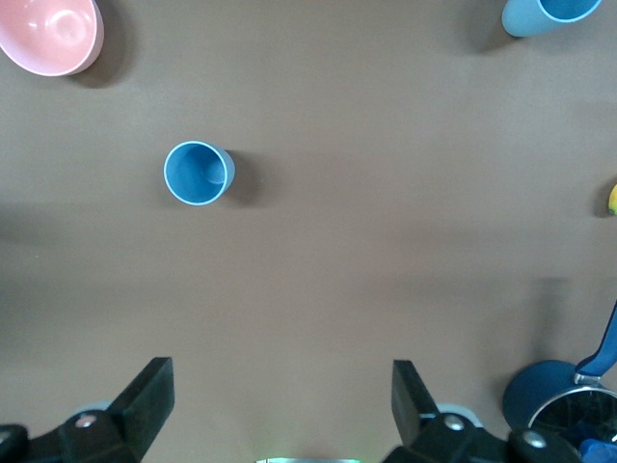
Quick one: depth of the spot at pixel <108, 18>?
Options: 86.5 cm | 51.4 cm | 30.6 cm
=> 51.4 cm
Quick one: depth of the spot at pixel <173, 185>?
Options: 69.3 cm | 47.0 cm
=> 47.0 cm
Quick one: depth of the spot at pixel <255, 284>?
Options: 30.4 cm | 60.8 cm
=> 60.8 cm
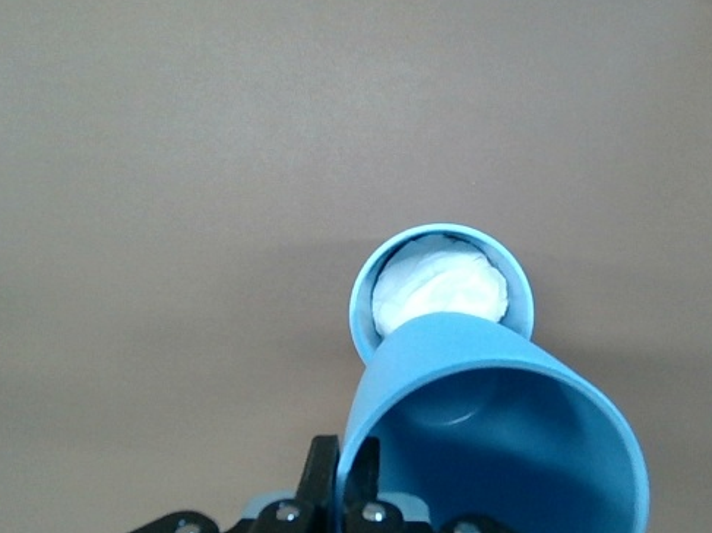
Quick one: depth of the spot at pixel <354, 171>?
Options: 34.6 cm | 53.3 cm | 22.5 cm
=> 34.6 cm
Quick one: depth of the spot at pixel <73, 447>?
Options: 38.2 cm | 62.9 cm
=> 38.2 cm
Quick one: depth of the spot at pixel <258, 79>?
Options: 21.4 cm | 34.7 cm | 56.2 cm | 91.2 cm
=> 34.7 cm
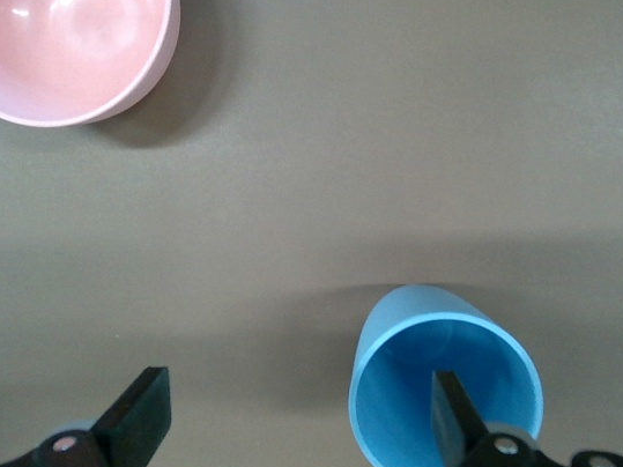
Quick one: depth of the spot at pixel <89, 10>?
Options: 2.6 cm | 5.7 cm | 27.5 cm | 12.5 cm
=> 27.5 cm
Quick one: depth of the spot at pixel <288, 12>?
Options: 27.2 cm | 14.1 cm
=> 27.2 cm
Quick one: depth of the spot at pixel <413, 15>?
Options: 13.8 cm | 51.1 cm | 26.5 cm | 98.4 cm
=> 26.5 cm
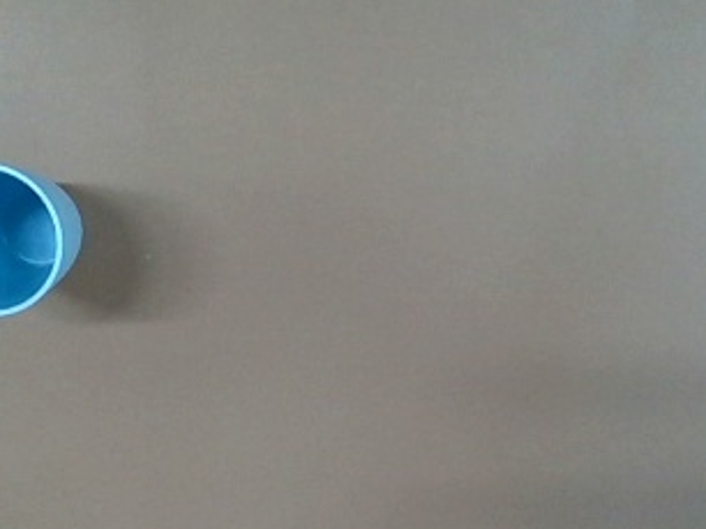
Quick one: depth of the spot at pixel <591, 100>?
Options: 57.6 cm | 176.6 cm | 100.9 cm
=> 57.6 cm
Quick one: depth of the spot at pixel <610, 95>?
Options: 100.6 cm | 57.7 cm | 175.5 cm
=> 57.7 cm
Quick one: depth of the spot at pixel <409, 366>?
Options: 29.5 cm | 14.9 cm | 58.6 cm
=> 58.6 cm
